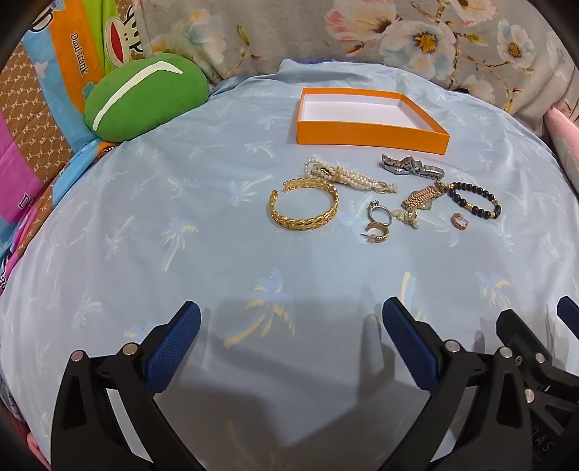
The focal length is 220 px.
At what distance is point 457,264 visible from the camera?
133 millimetres

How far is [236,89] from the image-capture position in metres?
0.477

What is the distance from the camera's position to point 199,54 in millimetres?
444

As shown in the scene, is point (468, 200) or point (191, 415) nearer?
point (191, 415)

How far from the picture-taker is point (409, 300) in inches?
4.81

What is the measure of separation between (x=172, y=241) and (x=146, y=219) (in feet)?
0.190

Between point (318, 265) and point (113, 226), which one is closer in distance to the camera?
point (318, 265)

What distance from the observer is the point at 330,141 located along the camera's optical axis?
25.8 centimetres

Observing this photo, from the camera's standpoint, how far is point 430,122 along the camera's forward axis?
0.862ft

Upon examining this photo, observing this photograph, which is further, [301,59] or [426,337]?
[301,59]

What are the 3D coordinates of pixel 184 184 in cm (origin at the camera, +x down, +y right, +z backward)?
(-5.7, -11.9, -22.7)

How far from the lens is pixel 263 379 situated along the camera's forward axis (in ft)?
0.329

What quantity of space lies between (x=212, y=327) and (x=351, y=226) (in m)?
0.122

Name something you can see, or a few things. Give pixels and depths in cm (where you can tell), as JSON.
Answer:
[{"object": "light blue palm-print cloth", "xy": [145, 254], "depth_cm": 16.4}, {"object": "gold leaf-pattern open cuff bangle", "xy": [304, 209]}, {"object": "white pearl multi-strand bracelet", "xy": [347, 175]}]

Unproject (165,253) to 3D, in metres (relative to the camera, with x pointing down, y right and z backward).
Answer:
(0.015, -0.102, -0.163)

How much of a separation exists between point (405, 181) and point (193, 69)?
0.620 m

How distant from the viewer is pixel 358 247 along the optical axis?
15.3 centimetres

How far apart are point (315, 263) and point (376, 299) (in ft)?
0.155
